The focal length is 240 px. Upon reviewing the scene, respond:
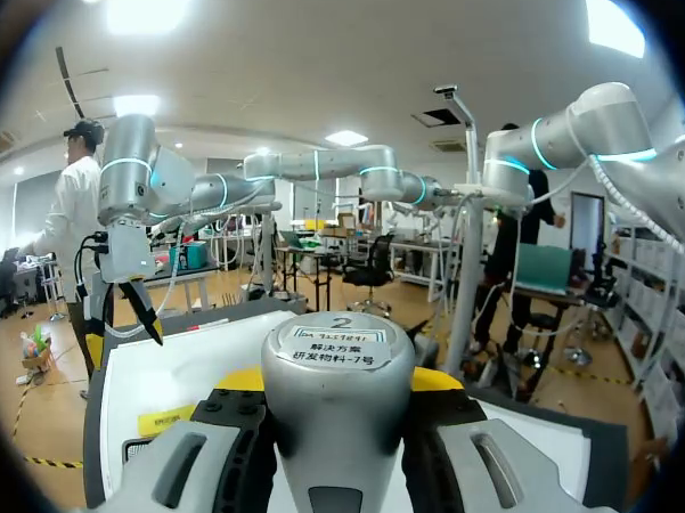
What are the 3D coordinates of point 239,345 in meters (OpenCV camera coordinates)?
(-0.253, 0.219, 0.528)

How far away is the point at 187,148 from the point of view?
3.504 meters

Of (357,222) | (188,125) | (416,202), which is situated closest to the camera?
(416,202)

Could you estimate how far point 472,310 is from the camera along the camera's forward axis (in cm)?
100.3

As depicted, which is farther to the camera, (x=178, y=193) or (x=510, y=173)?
(x=510, y=173)

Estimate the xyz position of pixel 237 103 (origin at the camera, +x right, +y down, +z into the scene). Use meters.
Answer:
(-1.368, -2.026, 2.481)

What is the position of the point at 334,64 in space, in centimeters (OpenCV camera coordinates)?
(-8.1, -191.7, 183.8)

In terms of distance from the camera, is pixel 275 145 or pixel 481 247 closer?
pixel 481 247

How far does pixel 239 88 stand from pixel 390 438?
3150 mm

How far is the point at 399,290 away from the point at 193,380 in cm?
347.5

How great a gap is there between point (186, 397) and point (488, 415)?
1.747 ft

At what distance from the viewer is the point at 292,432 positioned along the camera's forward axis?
0.198ft

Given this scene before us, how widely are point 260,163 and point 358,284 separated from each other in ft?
6.619

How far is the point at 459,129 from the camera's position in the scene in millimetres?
3105

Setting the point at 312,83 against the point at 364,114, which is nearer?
the point at 312,83

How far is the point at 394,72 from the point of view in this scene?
190.9 centimetres

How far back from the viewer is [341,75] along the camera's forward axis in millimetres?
2060

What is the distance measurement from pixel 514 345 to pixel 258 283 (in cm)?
259.2

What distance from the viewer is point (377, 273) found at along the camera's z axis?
8.411ft

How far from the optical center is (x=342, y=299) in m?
3.171

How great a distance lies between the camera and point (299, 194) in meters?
5.009

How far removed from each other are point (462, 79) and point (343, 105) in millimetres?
1592

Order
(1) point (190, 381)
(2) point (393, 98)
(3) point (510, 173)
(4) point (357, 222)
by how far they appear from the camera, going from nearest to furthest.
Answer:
(1) point (190, 381), (3) point (510, 173), (2) point (393, 98), (4) point (357, 222)
